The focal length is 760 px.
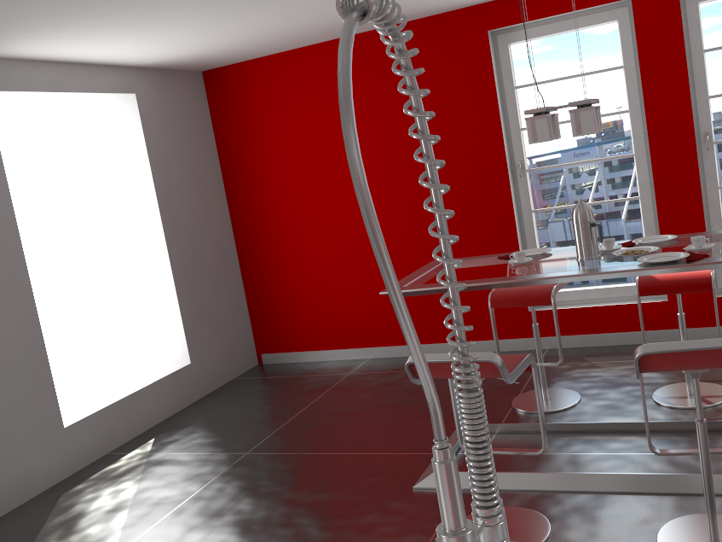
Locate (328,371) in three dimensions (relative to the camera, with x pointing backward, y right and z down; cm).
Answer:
(-617, -26, 82)

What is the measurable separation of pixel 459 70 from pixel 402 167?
0.86 meters

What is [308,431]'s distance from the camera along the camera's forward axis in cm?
486

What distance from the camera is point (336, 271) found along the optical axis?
20.8 ft

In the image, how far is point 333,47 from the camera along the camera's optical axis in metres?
5.94

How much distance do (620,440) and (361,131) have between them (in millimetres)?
3191

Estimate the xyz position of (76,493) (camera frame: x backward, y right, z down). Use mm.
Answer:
(-4518, -1665, 1302)

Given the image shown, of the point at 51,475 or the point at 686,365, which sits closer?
the point at 686,365

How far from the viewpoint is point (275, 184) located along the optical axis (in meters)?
6.40

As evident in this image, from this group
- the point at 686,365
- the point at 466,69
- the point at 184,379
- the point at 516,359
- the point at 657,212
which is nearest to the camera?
the point at 686,365

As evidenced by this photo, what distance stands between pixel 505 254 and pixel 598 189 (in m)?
1.74

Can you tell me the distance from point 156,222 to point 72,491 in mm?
2115

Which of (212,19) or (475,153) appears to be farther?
(475,153)

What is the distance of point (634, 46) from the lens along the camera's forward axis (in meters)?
5.17

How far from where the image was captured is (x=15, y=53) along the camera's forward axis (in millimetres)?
4576

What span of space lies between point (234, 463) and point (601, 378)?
2.36 m

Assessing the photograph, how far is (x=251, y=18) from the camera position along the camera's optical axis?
4.66 meters

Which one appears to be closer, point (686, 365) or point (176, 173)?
point (686, 365)

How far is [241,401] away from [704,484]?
370 cm

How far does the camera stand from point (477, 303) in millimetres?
5877

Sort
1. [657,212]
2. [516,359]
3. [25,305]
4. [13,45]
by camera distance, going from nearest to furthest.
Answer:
1. [516,359]
2. [13,45]
3. [25,305]
4. [657,212]

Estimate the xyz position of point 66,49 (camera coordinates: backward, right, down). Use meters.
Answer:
(-4.68, -1.81, -1.36)

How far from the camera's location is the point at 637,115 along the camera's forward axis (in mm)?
5233
